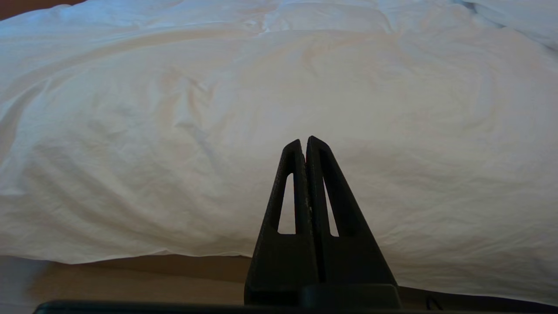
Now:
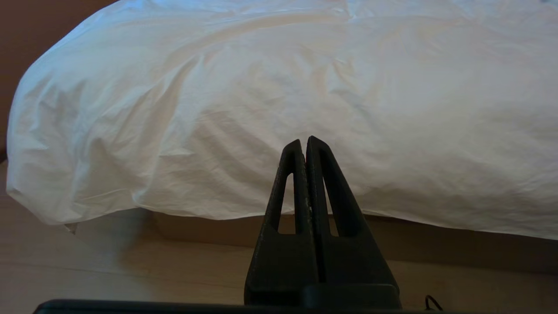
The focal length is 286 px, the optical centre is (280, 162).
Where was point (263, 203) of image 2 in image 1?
[119, 246]
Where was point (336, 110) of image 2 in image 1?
[178, 146]
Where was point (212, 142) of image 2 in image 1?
[47, 181]
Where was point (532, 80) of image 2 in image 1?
[399, 113]
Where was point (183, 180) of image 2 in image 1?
[23, 222]
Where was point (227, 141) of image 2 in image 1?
[64, 180]
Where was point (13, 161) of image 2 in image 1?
out of view
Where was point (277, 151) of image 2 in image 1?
[116, 193]
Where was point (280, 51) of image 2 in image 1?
[138, 76]
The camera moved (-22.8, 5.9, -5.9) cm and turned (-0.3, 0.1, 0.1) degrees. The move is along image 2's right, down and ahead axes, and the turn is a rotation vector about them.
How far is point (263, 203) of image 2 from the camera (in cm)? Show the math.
In image 1: (119, 246)
Lens distortion: small
Without the rotation = (119, 246) rotated by (0.3, -0.1, -0.1) degrees = (119, 245)
Parallax in x = 119 − 263 = -144 px
Pixels from centre = 119 − 280 = -161 px
Depth = (focal length × move right − pixels from centre × move ahead) ÷ parallax = (286 × (-22.8) − (-161) × (-5.9)) ÷ (-144) = (-6520.8 − 949.9) ÷ (-144) = -7470.7 ÷ (-144) = 51.9 cm
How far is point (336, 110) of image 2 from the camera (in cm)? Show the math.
In image 1: (178, 146)
Lens distortion: small
Without the rotation = (178, 146) rotated by (0.3, -0.1, -0.1) degrees = (177, 145)
Parallax in x = 177 − 336 = -159 px
Pixels from centre = 177 − 280 = -103 px
Depth = (focal length × move right − pixels from centre × move ahead) ÷ parallax = (286 × (-22.8) − (-103) × (-5.9)) ÷ (-159) = (-6520.8 − 607.7) ÷ (-159) = -7128.5 ÷ (-159) = 44.8 cm
